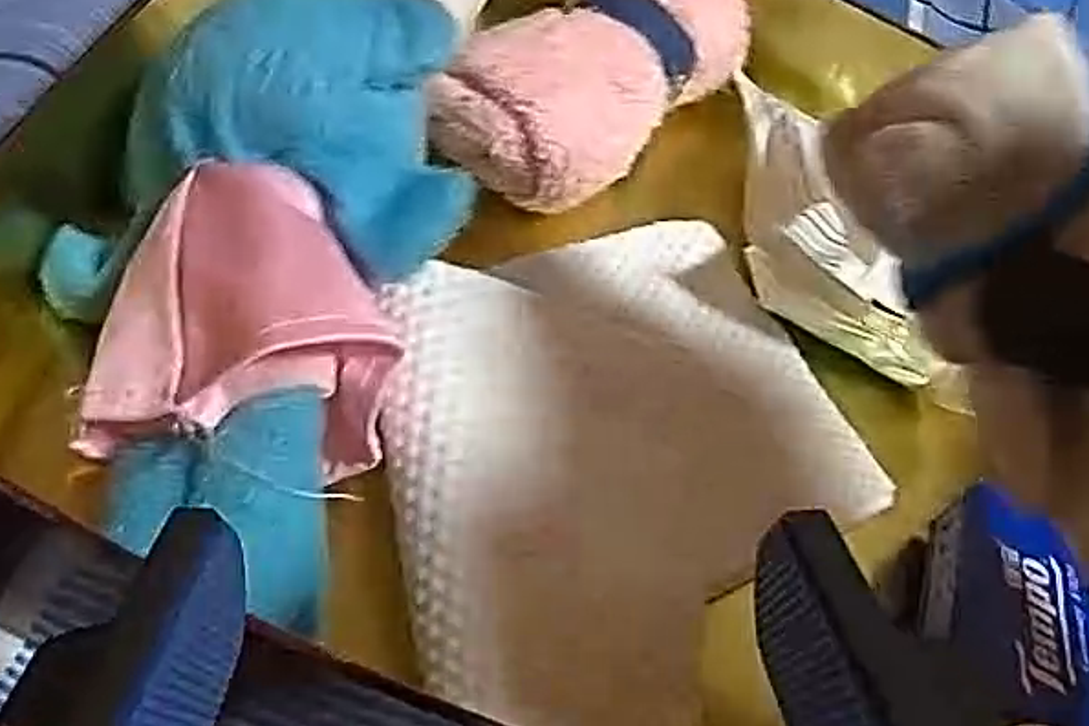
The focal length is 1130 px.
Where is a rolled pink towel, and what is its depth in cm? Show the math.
Location: (595, 68)
Endpoints: (554, 8), (636, 159)
Size in pixels = sqrt((636 - 554)^2 + (159 - 8)^2) = 172 px
True size: about 4.6 cm
Depth = focal length * true size / size in pixels = 1130 * 4.6 / 172 = 30.2 cm
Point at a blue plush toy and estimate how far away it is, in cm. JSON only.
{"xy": [302, 123], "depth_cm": 22.1}
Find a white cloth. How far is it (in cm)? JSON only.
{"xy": [615, 416], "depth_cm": 24.6}
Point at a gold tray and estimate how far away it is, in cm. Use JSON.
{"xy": [11, 395], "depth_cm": 21.7}
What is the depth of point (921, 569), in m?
0.26
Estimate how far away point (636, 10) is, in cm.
32.1
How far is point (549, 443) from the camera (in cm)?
23.1
